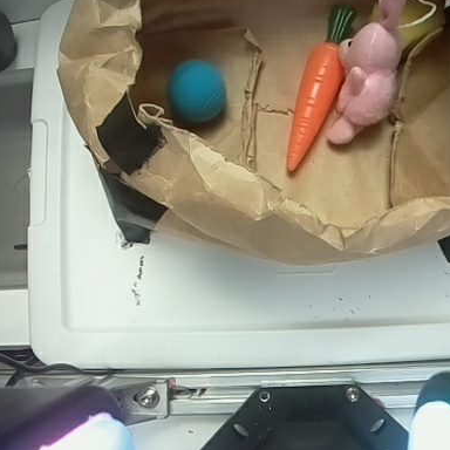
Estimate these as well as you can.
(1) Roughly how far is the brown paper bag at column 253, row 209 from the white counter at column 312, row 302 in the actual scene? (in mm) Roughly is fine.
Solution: ~132 millimeters
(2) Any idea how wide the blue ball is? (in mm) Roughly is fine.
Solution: I'd say 39 millimeters.
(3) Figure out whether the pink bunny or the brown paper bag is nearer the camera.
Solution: The brown paper bag.
